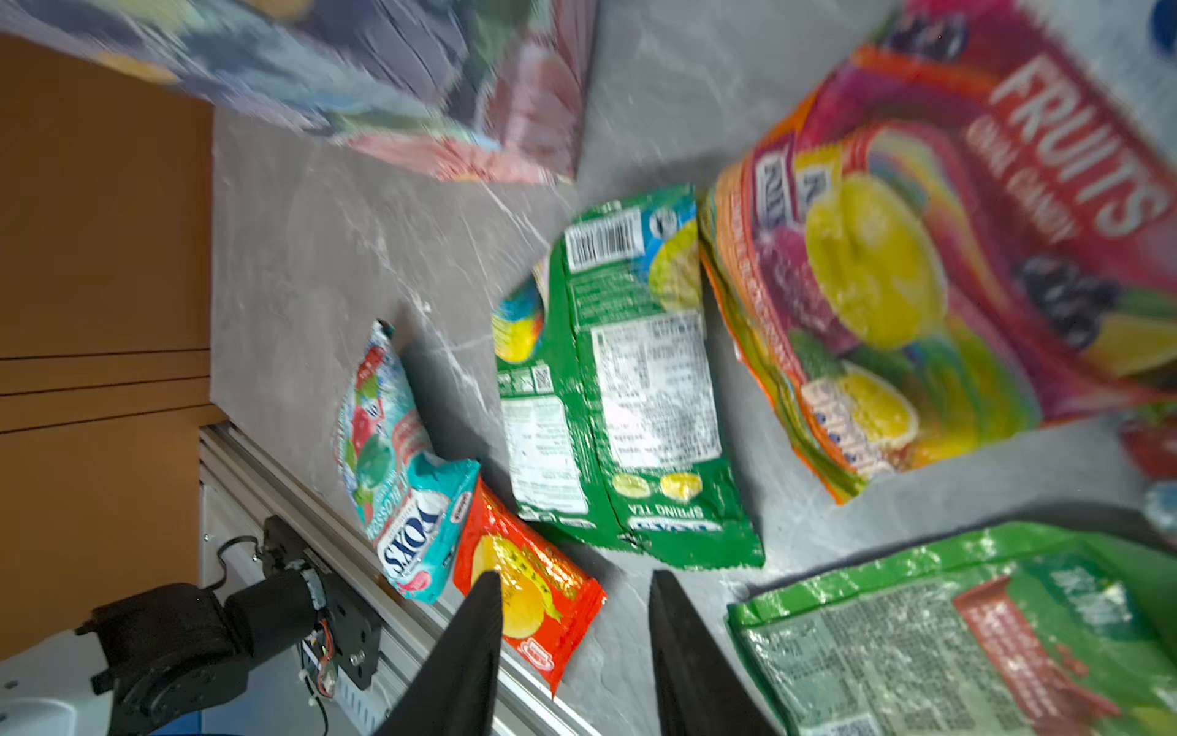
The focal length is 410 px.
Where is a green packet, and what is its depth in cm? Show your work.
Location: (618, 463)
Edge pixels: (580, 217), (644, 551)
Size in pixels = √((644 − 580)² + (551 − 217)²) = 340 px
Actual size ≈ 15.2 cm
Depth = focal length × actual size / size in pixels = 410 × 15.2 / 340 = 18.3 cm
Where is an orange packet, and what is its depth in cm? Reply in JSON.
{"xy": [553, 599], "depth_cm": 23.6}
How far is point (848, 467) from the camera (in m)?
0.154
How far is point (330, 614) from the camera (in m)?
0.387
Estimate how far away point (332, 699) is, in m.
0.408
